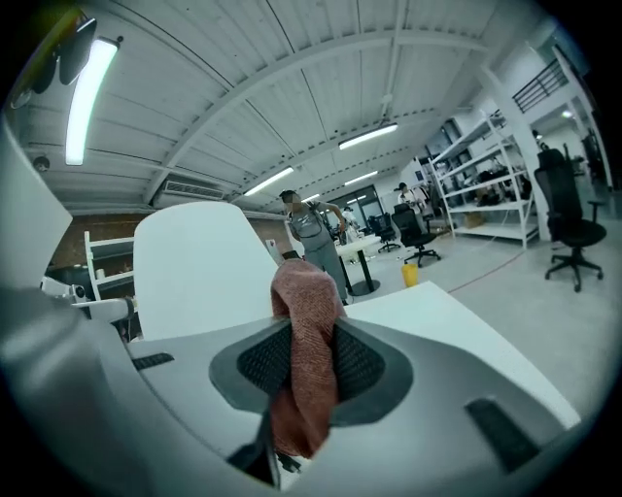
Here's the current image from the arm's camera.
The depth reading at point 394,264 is 278 cm.
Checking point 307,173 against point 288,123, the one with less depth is point 288,123.
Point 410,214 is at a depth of 245 cm.
